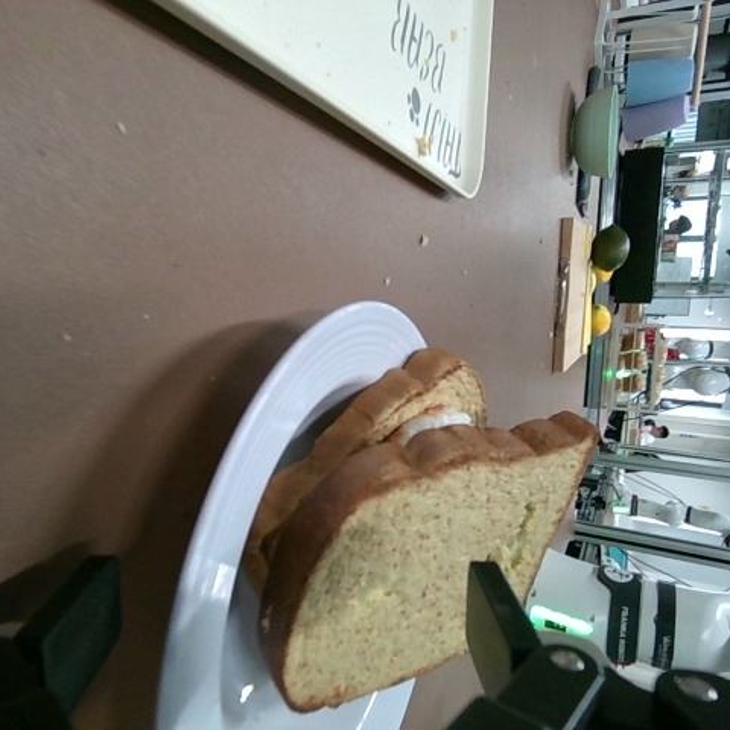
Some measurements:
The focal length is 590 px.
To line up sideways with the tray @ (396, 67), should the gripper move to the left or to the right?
Right.
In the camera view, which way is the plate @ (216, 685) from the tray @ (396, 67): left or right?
Left.
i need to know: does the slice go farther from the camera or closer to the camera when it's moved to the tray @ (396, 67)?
Farther.
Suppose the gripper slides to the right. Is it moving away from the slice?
No.
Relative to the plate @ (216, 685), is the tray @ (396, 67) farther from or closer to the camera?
Farther.
